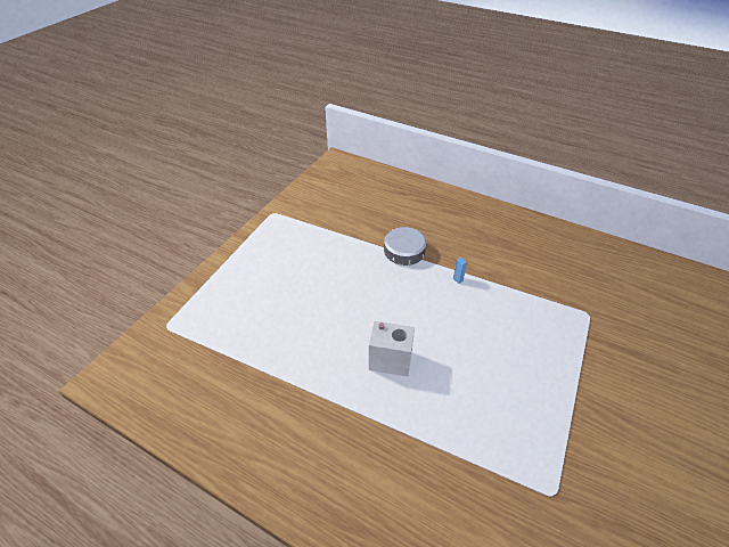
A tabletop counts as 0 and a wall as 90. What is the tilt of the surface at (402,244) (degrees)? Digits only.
0
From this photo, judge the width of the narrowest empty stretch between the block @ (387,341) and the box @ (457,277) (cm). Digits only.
18.7
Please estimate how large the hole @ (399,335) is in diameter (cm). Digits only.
2.5
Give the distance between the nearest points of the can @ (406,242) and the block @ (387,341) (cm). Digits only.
19.9
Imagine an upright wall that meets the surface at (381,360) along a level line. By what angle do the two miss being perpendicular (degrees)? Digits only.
90
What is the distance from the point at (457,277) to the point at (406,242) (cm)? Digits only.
12.4
